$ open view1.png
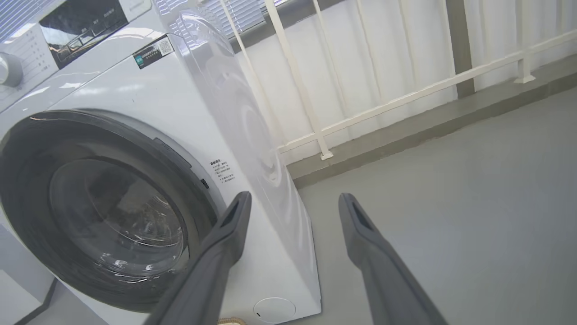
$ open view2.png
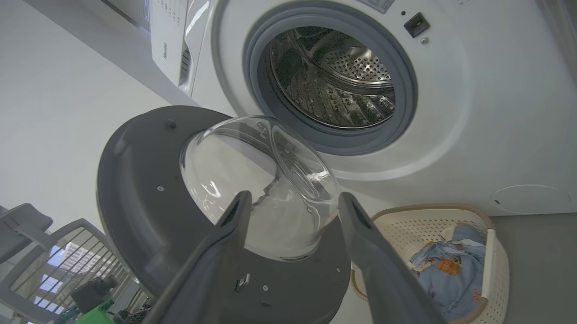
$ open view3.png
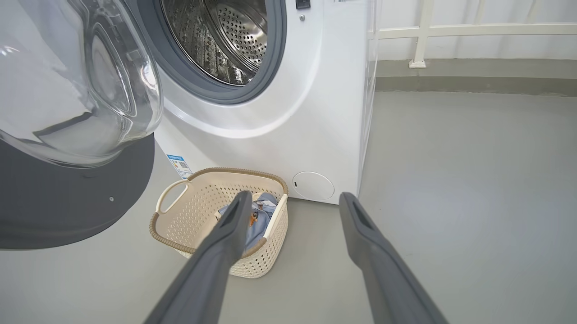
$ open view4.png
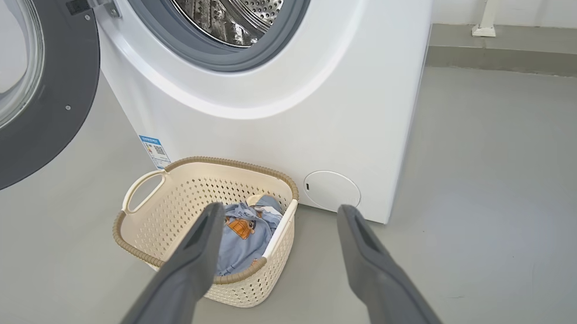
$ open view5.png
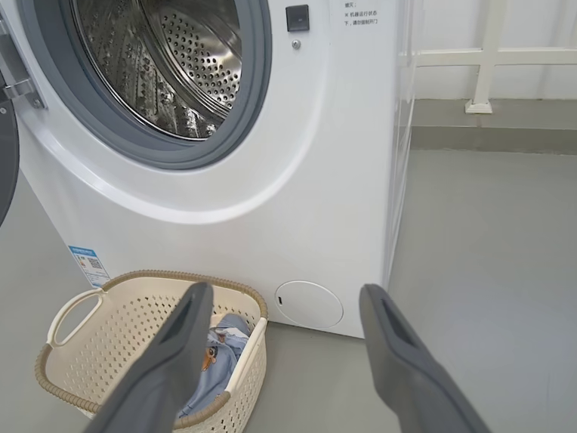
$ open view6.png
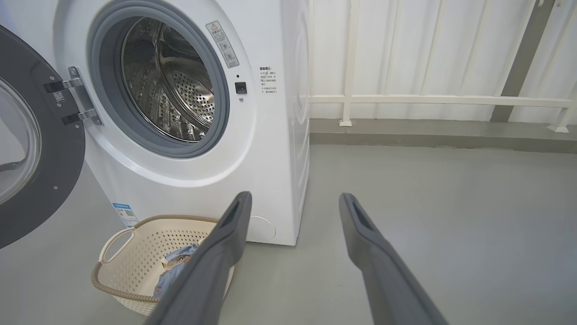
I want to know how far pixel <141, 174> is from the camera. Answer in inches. Its depth is about 22.8 inches.
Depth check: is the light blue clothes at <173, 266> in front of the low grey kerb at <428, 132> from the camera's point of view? Yes
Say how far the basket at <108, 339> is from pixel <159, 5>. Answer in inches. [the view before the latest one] Estimated: 20.9 inches.
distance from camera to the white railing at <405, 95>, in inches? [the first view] 43.2 inches.
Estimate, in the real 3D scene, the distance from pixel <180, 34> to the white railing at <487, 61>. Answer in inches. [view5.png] Approximately 30.2 inches.
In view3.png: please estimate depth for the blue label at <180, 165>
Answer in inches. Around 27.4 inches.
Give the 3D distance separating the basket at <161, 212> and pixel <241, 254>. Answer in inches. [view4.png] 8.1 inches
